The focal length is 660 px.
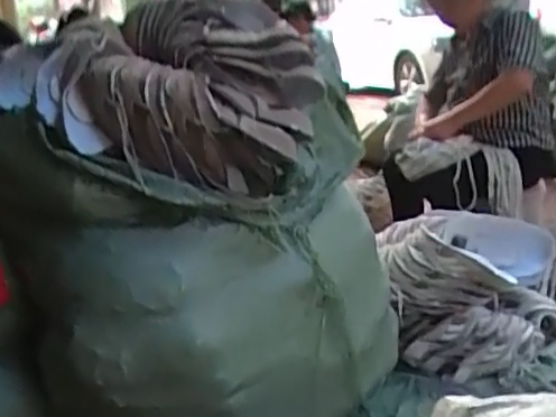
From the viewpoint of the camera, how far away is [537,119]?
1.555m

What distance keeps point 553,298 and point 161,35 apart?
1.027 meters

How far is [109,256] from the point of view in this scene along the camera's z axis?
97.4cm

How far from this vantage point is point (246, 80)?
1.027 meters

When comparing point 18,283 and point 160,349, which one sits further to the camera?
point 18,283

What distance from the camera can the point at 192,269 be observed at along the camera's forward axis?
96.4cm

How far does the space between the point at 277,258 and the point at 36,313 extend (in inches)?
16.53

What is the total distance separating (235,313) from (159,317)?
113 mm

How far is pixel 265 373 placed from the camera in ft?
3.325

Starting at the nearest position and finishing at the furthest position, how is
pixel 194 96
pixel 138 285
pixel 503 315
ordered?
1. pixel 138 285
2. pixel 194 96
3. pixel 503 315

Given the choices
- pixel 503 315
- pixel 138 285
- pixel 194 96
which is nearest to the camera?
pixel 138 285

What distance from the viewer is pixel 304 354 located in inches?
42.17

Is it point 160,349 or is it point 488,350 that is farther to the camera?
point 488,350

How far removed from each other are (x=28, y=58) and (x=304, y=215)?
1.792ft

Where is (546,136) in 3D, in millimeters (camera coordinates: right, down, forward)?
(666, -180, 1674)

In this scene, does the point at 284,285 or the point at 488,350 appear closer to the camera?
the point at 284,285

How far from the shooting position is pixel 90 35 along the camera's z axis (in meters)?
1.145

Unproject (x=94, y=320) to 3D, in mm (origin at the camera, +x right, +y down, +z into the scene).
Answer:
(-273, 166, 972)

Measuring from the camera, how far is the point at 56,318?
1.056 m

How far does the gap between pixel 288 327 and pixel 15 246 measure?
46.6 cm

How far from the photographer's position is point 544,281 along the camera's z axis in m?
1.394

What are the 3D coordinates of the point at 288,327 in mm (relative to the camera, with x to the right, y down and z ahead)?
(16, 186, 1029)

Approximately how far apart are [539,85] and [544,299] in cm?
43.8
